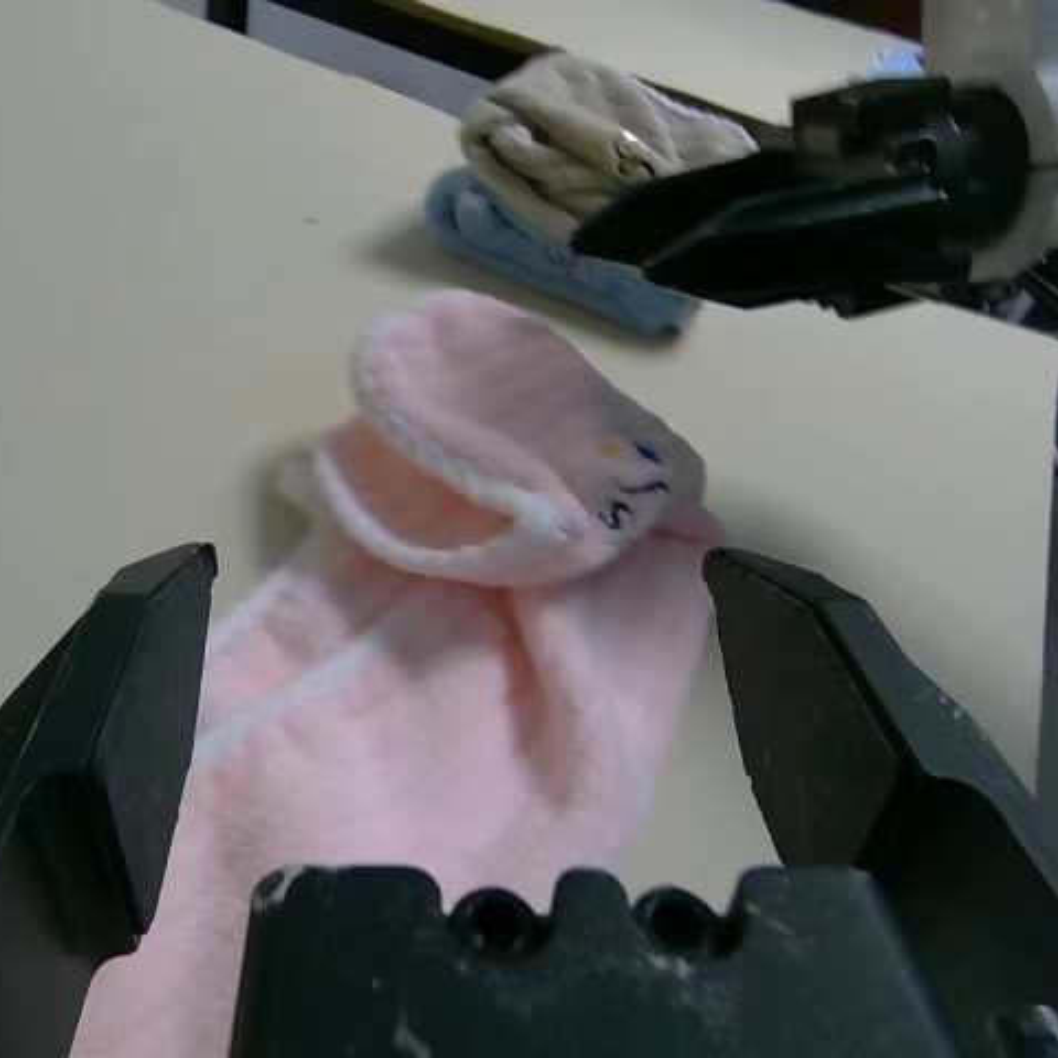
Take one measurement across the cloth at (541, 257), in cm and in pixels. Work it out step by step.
True size ~ 15.4 cm
Edges: (428, 192), (673, 333)
Size in pixels = sqrt((673 - 428)**2 + (333 - 192)**2) = 283 px
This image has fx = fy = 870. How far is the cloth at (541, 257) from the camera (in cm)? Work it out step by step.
Depth = focal length * true size / size in pixels = 870 * 15.4 / 283 = 47.3 cm
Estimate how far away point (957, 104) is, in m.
0.261
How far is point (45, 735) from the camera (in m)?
0.082
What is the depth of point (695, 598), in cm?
29.3
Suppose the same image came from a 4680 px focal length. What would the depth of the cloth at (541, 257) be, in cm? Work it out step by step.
Depth = focal length * true size / size in pixels = 4680 * 15.4 / 283 = 254.7 cm
